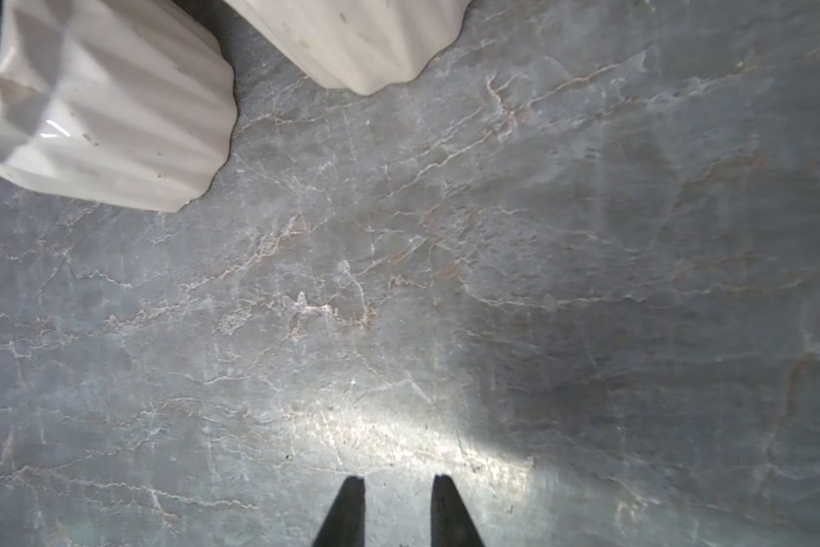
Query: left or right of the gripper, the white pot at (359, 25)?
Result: left
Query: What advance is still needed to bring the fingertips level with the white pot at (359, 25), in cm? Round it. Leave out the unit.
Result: 7
